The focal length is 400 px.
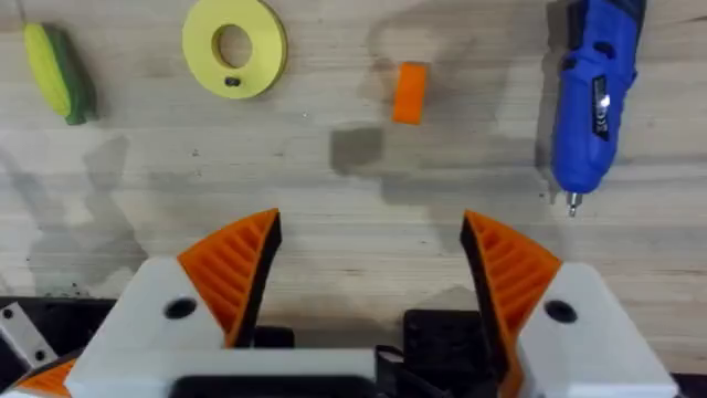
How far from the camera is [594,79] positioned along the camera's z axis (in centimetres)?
30.2

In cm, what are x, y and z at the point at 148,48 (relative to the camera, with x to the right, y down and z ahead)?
(-19.2, -13.3, 37.0)

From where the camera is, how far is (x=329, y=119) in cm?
37.3

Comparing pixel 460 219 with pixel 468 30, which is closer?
pixel 468 30

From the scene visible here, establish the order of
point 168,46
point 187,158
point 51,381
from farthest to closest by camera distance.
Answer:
1. point 187,158
2. point 168,46
3. point 51,381

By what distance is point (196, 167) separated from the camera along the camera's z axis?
15.83 inches

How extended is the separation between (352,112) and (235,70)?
0.357 ft

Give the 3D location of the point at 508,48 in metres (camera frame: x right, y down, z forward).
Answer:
(0.126, -0.122, 0.339)

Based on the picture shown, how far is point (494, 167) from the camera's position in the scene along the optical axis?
372mm

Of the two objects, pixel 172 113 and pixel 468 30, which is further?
pixel 172 113

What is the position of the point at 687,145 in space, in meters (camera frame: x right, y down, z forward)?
(0.285, -0.041, 0.348)

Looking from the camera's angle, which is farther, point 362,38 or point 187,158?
point 187,158

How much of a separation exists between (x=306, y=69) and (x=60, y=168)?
0.282 m

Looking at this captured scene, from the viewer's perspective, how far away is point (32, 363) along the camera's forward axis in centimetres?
30.5

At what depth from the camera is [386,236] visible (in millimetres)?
405

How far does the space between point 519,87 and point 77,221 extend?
46.7 cm

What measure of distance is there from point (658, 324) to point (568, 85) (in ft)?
0.888

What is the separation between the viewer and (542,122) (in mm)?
355

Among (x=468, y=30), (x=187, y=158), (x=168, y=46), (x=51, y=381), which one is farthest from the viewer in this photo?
(x=187, y=158)

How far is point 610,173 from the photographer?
0.363 m

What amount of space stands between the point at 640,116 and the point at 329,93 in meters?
0.269

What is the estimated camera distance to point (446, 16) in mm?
336

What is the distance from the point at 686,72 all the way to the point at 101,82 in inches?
20.34
